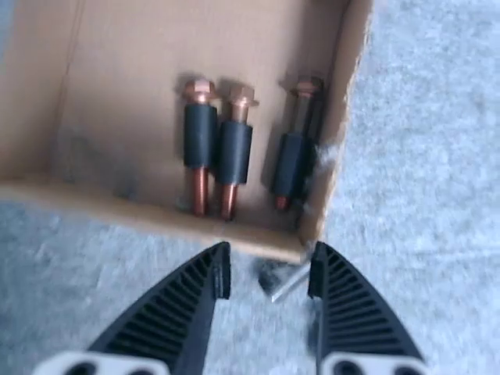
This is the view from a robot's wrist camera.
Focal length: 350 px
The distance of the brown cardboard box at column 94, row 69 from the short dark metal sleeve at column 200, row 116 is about 71 millimeters.
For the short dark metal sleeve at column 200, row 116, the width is 17 millimeters.
